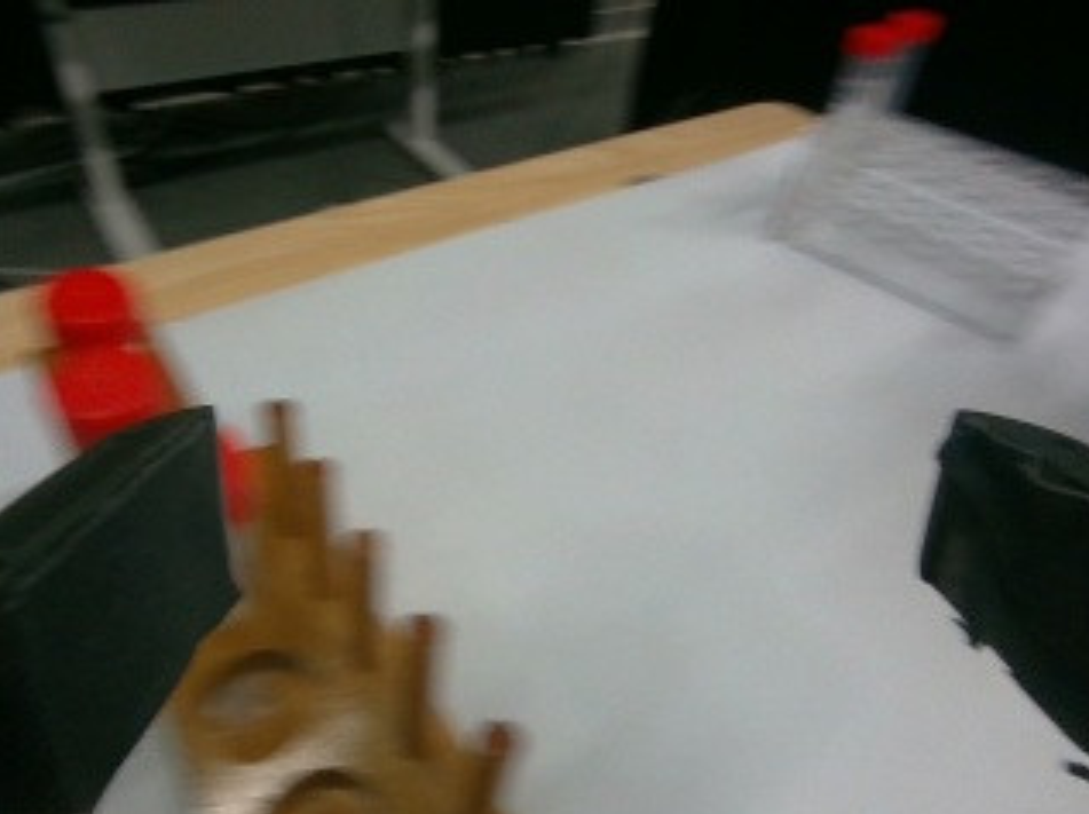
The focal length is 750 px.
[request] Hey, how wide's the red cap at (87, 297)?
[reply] The red cap at (87, 297): about 1.8 centimeters.
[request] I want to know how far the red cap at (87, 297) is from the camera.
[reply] It's roughly 16.0 centimeters from the lens.
